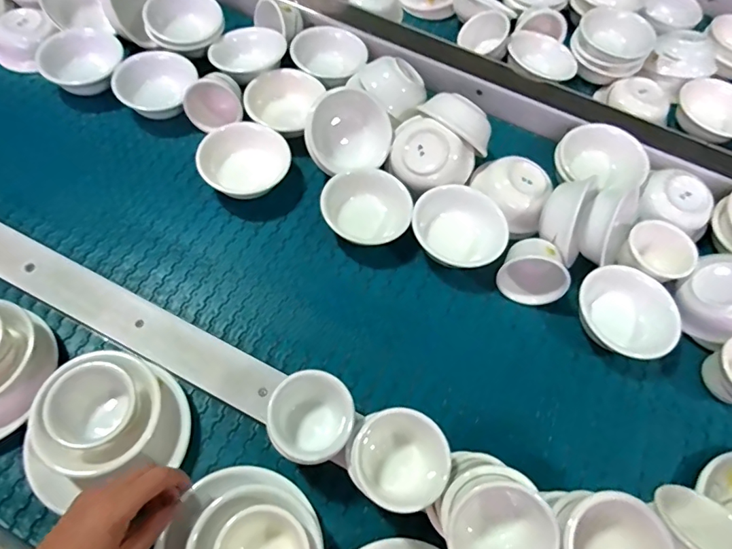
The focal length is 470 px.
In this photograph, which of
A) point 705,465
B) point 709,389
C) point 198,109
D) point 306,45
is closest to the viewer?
point 705,465

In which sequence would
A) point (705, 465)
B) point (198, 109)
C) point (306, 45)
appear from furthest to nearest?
point (306, 45), point (198, 109), point (705, 465)

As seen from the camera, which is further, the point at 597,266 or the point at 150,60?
the point at 150,60

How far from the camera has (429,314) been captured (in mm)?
565

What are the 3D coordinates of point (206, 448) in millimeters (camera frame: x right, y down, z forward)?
(-162, 178, 464)

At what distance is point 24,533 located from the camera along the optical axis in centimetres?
41.0

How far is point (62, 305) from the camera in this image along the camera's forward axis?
0.502 m

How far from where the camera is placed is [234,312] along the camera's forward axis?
54.0cm

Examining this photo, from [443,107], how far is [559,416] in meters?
0.407

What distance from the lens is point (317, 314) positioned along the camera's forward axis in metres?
0.546

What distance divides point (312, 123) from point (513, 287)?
1.048 ft

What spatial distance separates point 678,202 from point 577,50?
299mm

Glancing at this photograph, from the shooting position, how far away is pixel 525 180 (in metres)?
0.609

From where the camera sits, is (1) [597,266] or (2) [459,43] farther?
(2) [459,43]

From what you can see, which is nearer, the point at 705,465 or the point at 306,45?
the point at 705,465

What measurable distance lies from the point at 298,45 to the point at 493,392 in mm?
558

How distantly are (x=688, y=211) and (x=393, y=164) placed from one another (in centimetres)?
38.0

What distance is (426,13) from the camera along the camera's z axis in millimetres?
823

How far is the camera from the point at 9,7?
67.1cm

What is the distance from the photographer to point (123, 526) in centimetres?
33.8

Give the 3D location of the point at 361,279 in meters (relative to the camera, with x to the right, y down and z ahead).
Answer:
(-0.006, 0.007, 0.576)

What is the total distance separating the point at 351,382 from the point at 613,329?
12.64 inches

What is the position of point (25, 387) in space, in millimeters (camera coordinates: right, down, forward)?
(-347, 115, 455)
